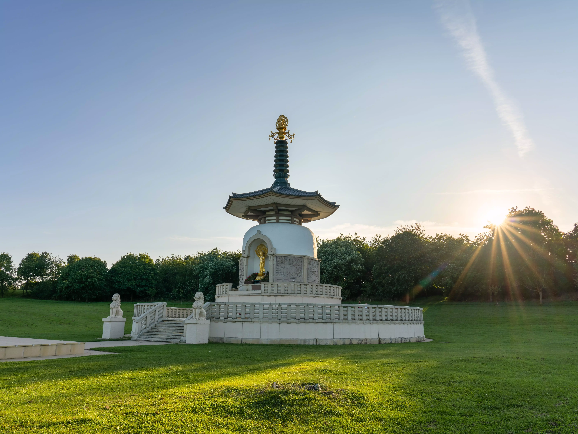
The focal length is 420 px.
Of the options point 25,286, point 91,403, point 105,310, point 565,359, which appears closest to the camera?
point 91,403

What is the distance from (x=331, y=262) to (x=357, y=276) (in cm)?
570

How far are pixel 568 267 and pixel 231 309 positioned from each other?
50.0 meters

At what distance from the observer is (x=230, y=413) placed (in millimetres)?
7167

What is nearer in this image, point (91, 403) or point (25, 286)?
point (91, 403)

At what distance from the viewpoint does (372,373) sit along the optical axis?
10.7 m

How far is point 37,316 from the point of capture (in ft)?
138

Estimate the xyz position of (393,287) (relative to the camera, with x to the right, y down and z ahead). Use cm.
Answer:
(1462, 990, 5862)

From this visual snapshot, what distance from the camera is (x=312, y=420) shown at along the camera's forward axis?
706 cm

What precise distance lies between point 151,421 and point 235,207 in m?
27.7

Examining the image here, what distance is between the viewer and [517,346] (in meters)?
20.3

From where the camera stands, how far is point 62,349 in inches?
550

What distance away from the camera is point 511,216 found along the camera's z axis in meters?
52.8

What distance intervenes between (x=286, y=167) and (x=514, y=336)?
21.2 m

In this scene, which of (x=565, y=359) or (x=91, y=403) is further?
(x=565, y=359)

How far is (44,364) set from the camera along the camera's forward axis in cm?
1153

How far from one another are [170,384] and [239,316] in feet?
38.6

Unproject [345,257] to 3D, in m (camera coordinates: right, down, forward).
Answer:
(8.27, 5.93, 61.61)

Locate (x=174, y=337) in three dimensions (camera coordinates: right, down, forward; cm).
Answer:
(-578, 608, 2102)

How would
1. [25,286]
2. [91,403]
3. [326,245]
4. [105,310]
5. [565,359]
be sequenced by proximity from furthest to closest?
[25,286]
[326,245]
[105,310]
[565,359]
[91,403]

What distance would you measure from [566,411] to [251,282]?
24037mm

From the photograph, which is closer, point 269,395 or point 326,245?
point 269,395

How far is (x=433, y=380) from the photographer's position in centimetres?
979
